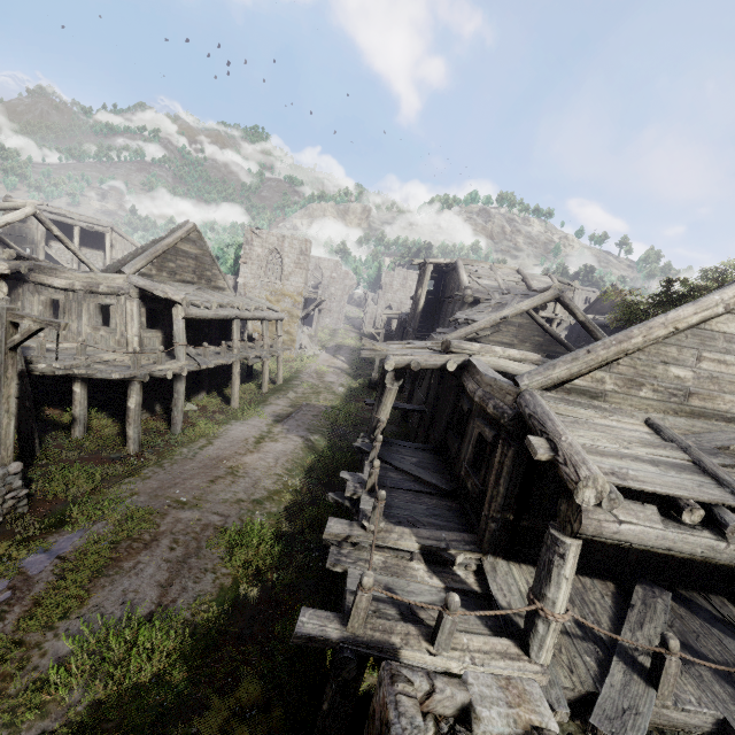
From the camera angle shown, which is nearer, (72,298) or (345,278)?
(72,298)

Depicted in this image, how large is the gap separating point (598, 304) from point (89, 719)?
4290cm

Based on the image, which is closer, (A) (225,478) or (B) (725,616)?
(B) (725,616)

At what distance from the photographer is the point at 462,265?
2686 cm

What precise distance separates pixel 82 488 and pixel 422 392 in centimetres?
1344

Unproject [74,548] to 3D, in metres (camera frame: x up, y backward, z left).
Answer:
(-3.75, -7.62, 6.08)

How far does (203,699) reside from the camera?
5.44 metres

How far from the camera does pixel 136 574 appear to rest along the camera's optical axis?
23.8 ft

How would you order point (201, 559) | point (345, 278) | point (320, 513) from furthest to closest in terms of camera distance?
point (345, 278), point (320, 513), point (201, 559)

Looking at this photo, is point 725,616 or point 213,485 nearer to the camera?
point 725,616

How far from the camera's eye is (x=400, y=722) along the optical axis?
2.41 metres

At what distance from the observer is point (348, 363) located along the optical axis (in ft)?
122

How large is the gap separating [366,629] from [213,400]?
16.7 m

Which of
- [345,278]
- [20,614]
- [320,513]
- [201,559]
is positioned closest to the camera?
[20,614]

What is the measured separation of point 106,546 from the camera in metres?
7.82

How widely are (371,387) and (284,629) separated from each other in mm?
23419

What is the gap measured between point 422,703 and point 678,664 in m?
4.09

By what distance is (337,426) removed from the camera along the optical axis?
63.1 ft

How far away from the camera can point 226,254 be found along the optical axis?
40719 millimetres

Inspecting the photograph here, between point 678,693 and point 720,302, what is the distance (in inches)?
236

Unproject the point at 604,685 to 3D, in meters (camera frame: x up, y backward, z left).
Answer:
(-4.05, -4.69, -3.02)

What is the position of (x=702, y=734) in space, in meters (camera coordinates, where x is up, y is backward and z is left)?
(-4.64, -4.65, -4.23)

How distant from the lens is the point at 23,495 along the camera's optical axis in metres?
8.61
